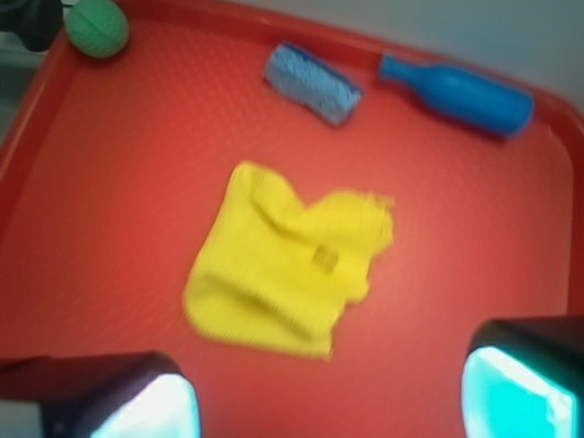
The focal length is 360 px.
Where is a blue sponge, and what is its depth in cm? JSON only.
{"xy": [313, 83], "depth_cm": 25.5}
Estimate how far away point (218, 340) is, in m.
0.225
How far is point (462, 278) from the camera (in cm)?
25.1
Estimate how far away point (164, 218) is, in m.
0.238
